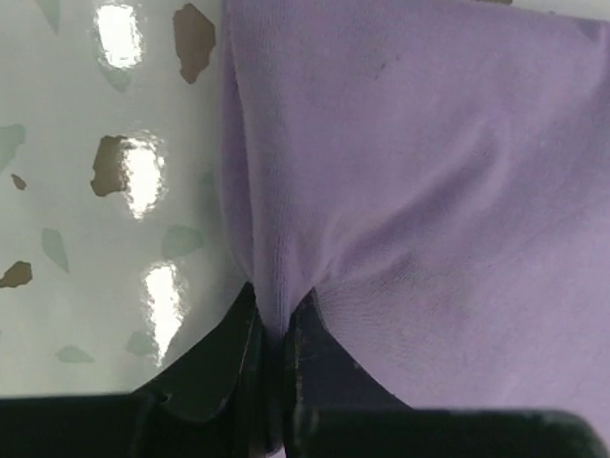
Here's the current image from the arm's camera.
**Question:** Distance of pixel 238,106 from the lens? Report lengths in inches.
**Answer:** Roughly 5.4 inches

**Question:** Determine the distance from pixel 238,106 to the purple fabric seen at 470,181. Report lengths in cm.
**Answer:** Roughly 7.0 centimetres

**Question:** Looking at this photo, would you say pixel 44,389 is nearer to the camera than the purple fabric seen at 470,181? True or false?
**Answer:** False

